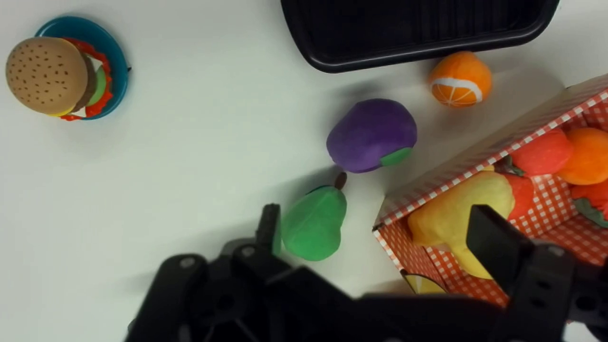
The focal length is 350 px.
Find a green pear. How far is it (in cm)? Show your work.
Pixel: (316, 222)
Edge pixels: (289, 209), (343, 220)
Size in the image = √((343 - 289)² + (220 - 209)²) = 55 px
True size ≈ 5.6 cm
Depth = focal length · true size / size in the image = 350 · 5.6 / 55 = 35.6 cm
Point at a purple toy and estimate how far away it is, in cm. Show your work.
Pixel: (373, 135)
Edge pixels: (327, 148), (414, 121)
Size in the image = √((414 - 327)² + (148 - 121)²) = 91 px
True size ≈ 8.6 cm
Depth = focal length · true size / size in the image = 350 · 8.6 / 91 = 33.1 cm
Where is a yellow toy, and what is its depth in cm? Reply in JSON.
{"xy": [441, 222], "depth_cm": 30.8}
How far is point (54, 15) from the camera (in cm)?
34.1
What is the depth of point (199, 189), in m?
0.389
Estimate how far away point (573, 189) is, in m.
0.372
